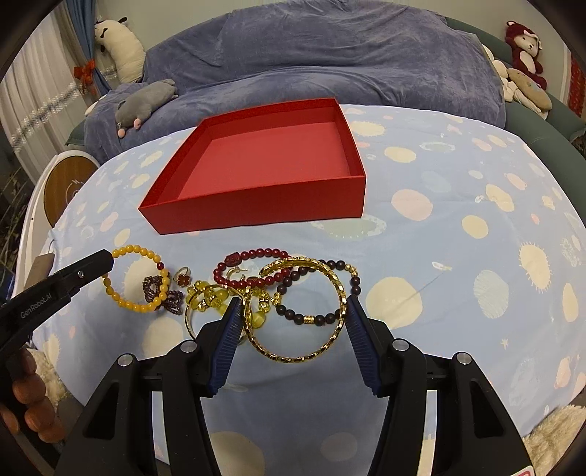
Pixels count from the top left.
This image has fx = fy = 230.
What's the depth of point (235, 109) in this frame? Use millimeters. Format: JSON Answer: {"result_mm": 775}
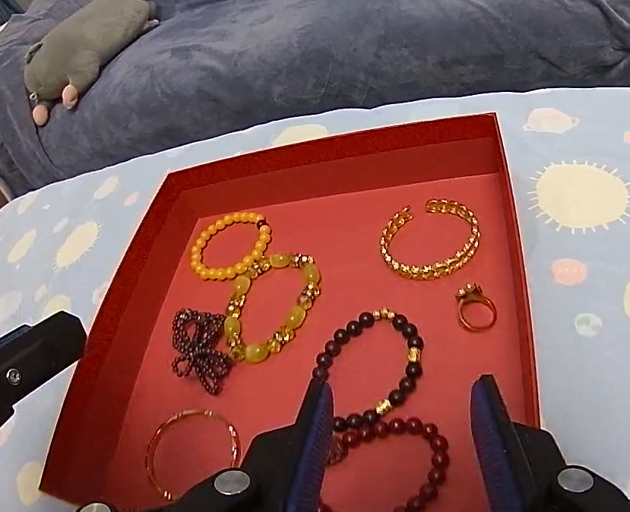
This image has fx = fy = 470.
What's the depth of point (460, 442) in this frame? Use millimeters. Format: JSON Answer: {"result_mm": 190}
